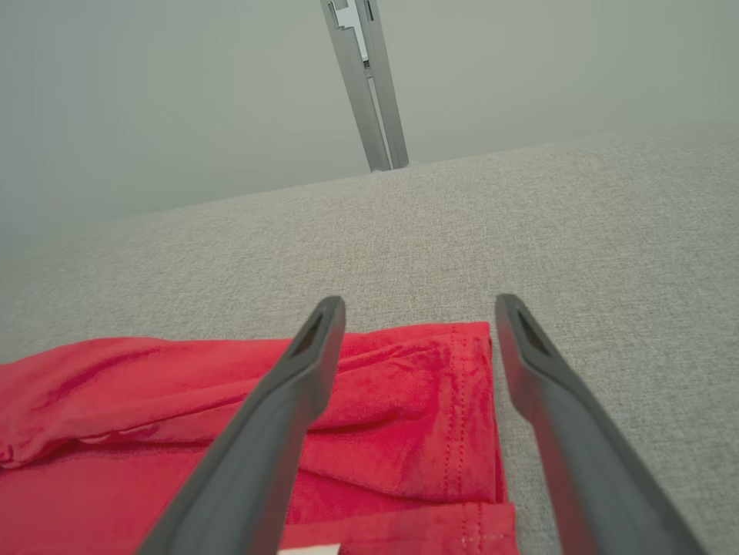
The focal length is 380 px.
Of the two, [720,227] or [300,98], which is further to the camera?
[300,98]

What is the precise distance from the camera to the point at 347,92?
24.55 inches

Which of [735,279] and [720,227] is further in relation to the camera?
[720,227]

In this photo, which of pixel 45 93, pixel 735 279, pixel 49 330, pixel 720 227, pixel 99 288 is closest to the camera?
pixel 735 279

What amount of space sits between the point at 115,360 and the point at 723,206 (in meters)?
0.38

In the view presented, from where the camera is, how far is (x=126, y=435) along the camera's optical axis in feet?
0.61

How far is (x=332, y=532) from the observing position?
13.3 cm

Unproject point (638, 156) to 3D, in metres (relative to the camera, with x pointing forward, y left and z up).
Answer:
(0.293, -0.225, 0.101)

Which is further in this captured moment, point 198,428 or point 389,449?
point 198,428

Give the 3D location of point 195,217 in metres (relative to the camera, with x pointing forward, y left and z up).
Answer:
(0.418, 0.182, 0.063)

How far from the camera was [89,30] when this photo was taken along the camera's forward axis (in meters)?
0.62

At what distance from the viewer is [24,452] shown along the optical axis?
7.90 inches

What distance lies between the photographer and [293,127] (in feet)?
2.21

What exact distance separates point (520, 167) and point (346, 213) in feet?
0.53

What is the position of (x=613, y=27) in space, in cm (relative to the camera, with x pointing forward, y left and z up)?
(50.1, -35.0, 36.1)

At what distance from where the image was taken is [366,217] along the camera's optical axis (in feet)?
1.03

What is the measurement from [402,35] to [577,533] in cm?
64.4

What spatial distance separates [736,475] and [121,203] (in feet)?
3.23

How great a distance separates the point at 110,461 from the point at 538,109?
2.206 ft

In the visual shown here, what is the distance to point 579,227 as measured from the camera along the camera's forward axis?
0.24m

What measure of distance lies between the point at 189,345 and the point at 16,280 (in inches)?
12.51

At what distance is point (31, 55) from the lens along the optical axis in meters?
0.65

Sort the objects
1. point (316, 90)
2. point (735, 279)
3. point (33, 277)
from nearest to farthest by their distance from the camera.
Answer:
1. point (735, 279)
2. point (33, 277)
3. point (316, 90)
